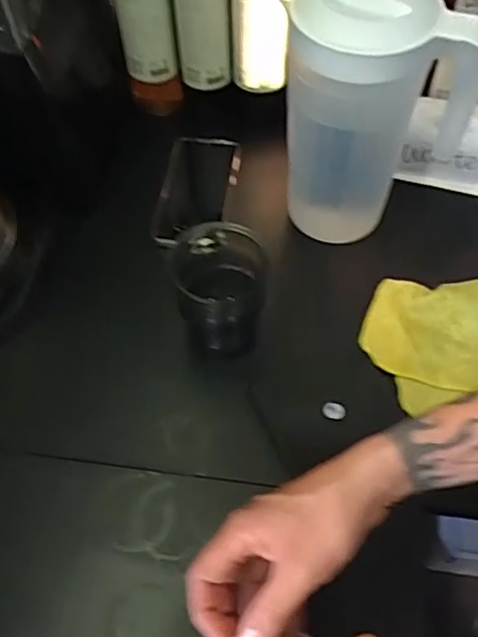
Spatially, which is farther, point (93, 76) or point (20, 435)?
point (93, 76)

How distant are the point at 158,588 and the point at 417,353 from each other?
314 millimetres

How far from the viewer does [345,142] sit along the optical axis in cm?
57.8

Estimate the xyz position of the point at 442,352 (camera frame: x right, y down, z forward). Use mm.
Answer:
(195, 33, 569)

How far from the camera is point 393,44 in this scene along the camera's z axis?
456 mm

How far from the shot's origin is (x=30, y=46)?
53.7 centimetres

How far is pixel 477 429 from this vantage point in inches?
14.63

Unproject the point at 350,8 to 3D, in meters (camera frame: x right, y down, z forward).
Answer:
(0.085, -0.234, 0.462)

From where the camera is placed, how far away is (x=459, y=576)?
1323mm

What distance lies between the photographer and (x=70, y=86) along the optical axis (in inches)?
25.54

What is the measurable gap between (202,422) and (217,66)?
1.334 ft

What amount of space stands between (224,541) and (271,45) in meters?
0.52

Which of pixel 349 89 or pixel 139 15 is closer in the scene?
pixel 349 89

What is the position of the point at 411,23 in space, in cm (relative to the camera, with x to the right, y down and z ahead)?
(13.2, -22.4, 46.3)

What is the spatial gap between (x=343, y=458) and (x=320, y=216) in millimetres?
341

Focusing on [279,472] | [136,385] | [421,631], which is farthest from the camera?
[421,631]

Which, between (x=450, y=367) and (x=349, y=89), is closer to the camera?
(x=349, y=89)

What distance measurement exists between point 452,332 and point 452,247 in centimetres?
15.8

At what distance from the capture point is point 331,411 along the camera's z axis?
529 mm

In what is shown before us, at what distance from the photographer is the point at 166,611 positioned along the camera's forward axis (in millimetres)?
455

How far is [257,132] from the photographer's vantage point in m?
0.71

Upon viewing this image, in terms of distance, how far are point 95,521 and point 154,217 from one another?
358 mm

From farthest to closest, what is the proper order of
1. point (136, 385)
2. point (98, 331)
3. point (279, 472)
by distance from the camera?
point (98, 331)
point (136, 385)
point (279, 472)
